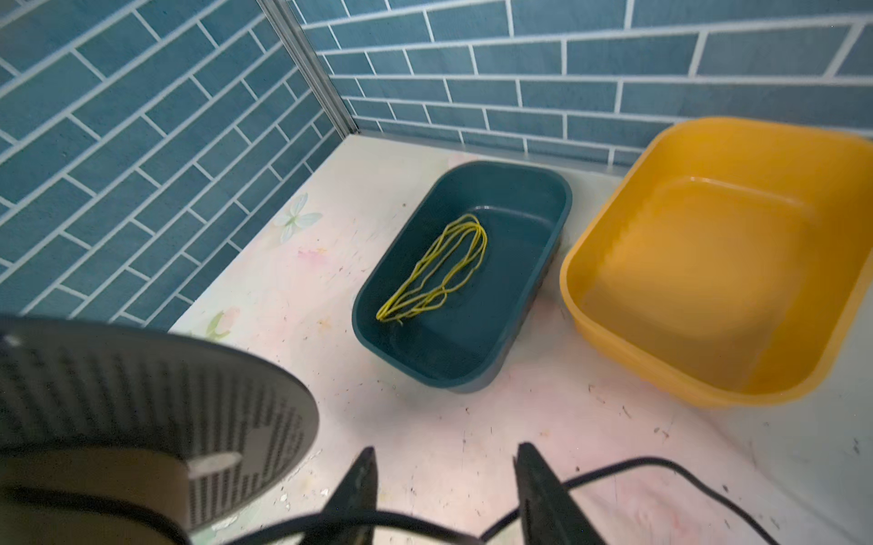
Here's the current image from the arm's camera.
Which is closer to the hand's fingertips, the dark blue tub at 447,347 or the yellow tub at 716,271? Reply in plain English.

The nearer one: the dark blue tub.

